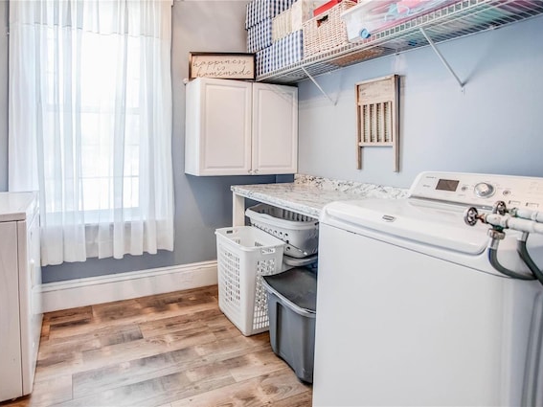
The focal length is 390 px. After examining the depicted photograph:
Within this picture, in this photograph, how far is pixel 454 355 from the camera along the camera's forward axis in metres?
1.03

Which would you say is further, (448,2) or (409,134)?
(409,134)

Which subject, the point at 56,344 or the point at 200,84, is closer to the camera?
the point at 56,344

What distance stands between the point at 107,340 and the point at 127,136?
1350 mm

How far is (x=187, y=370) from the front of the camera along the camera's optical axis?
1.99 m

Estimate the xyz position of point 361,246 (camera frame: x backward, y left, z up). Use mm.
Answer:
(-1335, -309, -148)

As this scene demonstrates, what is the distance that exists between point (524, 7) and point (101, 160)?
2432mm

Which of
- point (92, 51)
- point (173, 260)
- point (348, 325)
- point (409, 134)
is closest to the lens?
point (348, 325)

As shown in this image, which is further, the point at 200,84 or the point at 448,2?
the point at 200,84

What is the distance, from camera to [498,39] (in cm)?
168

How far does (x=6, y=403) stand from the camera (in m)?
1.70

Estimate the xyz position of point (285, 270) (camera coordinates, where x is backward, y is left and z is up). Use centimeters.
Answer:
(-239, -9, -41)

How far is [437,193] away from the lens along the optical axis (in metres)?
1.54

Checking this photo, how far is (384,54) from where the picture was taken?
218 centimetres

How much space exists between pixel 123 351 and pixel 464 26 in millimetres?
2362

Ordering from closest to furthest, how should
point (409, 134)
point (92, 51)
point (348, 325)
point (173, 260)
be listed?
point (348, 325), point (409, 134), point (92, 51), point (173, 260)

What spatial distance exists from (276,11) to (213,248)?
1.89 meters

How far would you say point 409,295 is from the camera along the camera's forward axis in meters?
1.15

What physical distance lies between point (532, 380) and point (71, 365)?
203 cm

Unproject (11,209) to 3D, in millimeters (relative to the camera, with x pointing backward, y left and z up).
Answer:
(-1749, 1200, -26)

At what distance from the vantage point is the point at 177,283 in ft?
10.1

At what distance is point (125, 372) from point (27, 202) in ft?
3.29

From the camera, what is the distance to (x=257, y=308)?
7.78 ft
